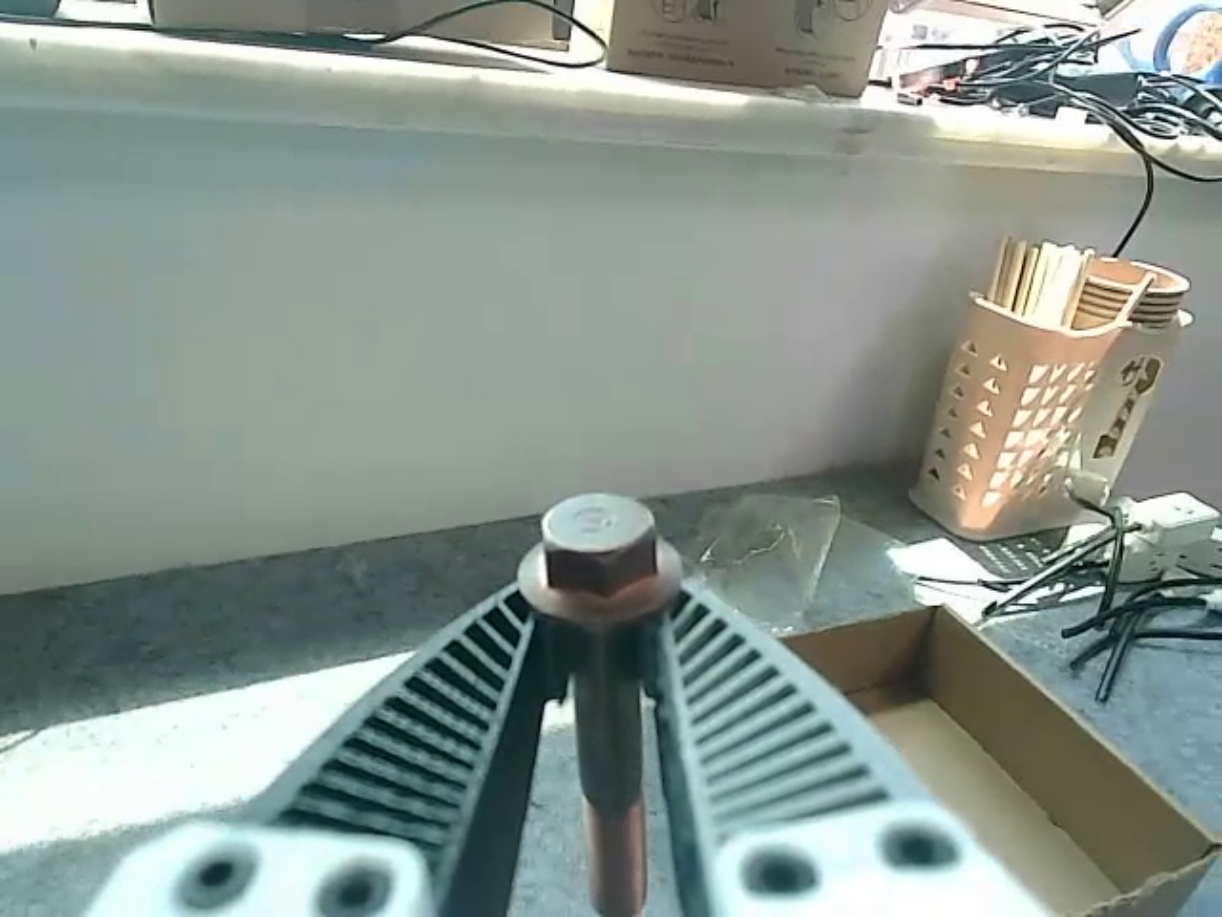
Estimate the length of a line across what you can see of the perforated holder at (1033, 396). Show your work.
Actual size: about 14.5 cm
Opposite edges: (945, 379), (1129, 444)
Size in pixels = sqrt((1129 - 945)^2 + (444 - 379)^2) = 195 px
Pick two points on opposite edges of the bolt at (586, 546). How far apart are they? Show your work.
Actual size: about 1.4 cm
Opposite edges: (543, 546), (655, 546)
Size in pixels = 655 - 543 = 112 px
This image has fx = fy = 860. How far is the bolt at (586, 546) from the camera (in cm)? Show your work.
Depth = focal length * actual size / size in pixels = 860 * 1.4 / 112 = 10.8 cm
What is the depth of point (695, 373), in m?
0.568
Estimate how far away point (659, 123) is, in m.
0.441
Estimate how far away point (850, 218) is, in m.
0.563
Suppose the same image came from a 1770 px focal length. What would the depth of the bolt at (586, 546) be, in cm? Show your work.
Depth = focal length * actual size / size in pixels = 1770 * 1.4 / 112 = 22.1 cm
